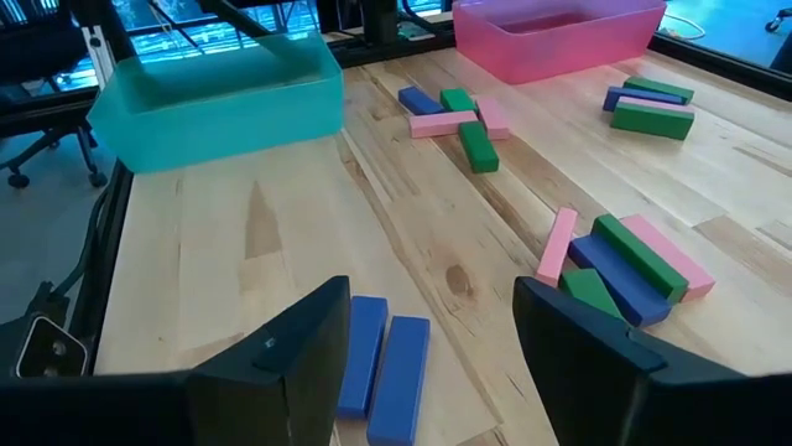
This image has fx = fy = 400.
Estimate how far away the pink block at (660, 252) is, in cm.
26.8
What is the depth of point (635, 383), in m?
0.06
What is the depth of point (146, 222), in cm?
36.7
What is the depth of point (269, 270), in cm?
31.4
